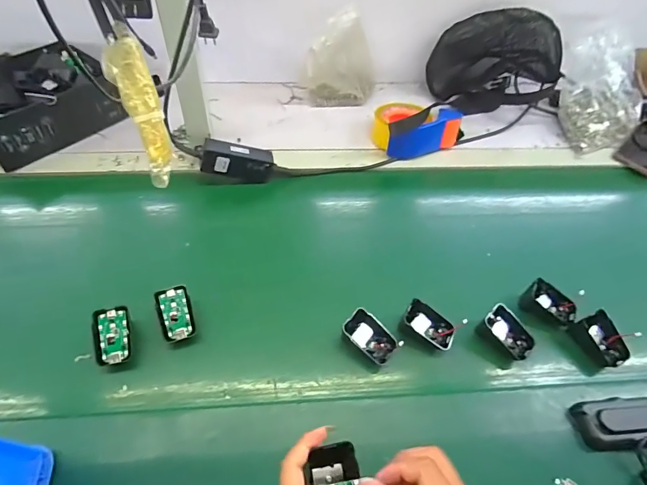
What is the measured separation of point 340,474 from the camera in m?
0.326

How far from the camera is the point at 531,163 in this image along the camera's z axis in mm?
809

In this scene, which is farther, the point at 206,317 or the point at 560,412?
the point at 206,317

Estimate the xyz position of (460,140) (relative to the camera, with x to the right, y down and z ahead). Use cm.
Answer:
(26.5, -19.8, 77.6)

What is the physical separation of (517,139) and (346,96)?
1.190 feet

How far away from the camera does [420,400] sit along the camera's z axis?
0.465 meters

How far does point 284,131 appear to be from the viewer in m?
0.756

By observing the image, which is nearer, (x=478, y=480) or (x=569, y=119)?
(x=478, y=480)

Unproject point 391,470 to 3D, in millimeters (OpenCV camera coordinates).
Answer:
(53, 179, 304)

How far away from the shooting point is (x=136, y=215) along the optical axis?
0.655m

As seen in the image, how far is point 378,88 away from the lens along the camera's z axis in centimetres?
89.1

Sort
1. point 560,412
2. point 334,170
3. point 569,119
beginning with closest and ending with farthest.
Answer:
point 560,412, point 334,170, point 569,119

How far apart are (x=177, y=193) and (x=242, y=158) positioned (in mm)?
146

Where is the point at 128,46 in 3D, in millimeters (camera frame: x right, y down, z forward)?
(-93, -93, 181)

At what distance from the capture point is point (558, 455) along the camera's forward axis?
18.05 inches

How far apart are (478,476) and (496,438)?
47mm

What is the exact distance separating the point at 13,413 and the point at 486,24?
3.246ft

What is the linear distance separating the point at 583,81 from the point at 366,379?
74.1cm

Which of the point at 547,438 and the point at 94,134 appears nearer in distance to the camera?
the point at 547,438

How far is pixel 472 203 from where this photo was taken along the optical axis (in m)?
0.707

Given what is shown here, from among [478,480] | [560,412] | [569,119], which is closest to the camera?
[478,480]

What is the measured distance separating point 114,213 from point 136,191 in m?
0.051

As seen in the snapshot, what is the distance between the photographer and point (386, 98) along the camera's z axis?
870 mm
